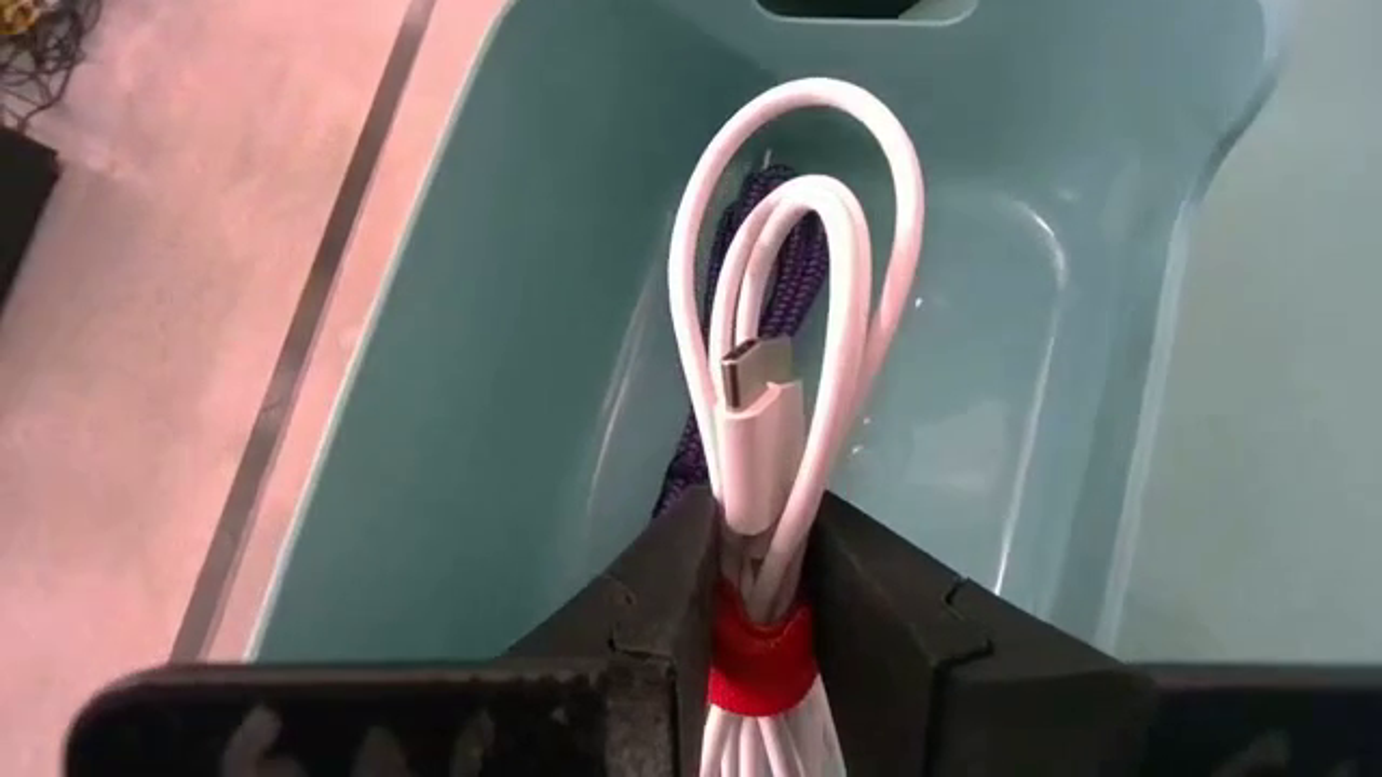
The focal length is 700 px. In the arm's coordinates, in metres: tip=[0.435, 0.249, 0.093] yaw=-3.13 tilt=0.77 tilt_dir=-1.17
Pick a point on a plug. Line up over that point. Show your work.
Plug: at (756, 400)
Spot straight below the gripper: (762, 518)
Gap right in the image ≈ 0.006 m
Gap up in the image ≈ 0.011 m
Image right, in the arm's axes = (cos(yaw), sin(yaw)) = (cos(-3.13), sin(-3.13)) = (-1.000, -0.012)
Image up, in the arm's axes = (-sin(yaw), cos(yaw)) = (0.012, -1.000)
Move = gap right × image right + gap up × image up = 0.006 × (-1.000, -0.012) + 0.011 × (0.012, -1.000) = (-0.006, -0.011) m
Goal = tip + move = (0.435, 0.249) + (-0.006, -0.011) = (0.429, 0.238) m
Length of the move = √((-0.006)² + (-0.011)²) = 0.013 m
Lined up already (within 0.02 m)? 0.013 < 0.02, so yes
